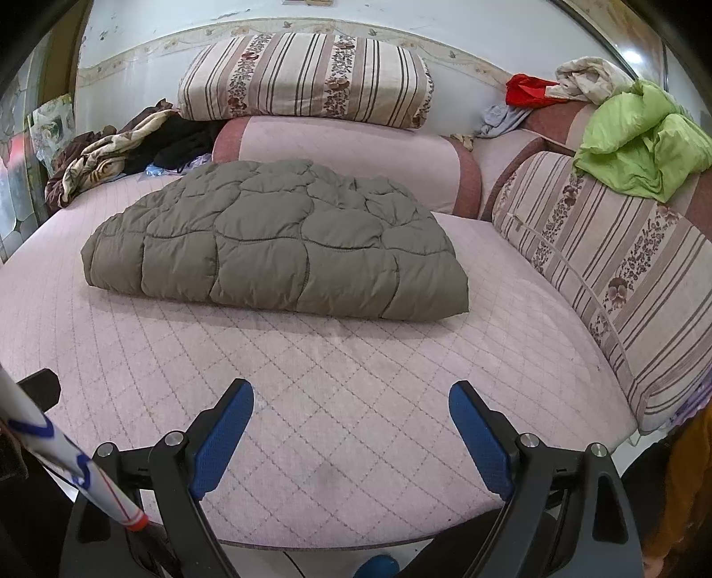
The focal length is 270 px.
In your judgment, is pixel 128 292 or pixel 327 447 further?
pixel 128 292

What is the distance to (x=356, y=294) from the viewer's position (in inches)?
11.40

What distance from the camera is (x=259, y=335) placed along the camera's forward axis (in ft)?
0.94

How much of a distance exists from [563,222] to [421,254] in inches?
18.58

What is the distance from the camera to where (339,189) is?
0.40 m

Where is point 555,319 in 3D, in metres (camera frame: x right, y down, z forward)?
(0.382, 0.025, 0.409)

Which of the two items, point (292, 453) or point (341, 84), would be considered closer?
point (292, 453)

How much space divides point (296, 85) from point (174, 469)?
2.688 ft

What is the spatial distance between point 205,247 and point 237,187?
12.2 cm

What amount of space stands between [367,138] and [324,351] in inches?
24.82

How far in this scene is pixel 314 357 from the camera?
10.84 inches

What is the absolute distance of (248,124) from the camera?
1.986 feet

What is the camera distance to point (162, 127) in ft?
1.95

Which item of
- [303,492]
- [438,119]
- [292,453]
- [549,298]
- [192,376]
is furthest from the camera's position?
[438,119]

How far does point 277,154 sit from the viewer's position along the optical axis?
2.042 ft

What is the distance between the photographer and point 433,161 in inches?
26.86

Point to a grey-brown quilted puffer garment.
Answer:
[276, 240]

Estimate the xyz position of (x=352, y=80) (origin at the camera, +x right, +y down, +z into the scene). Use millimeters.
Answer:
(3, -612, 554)
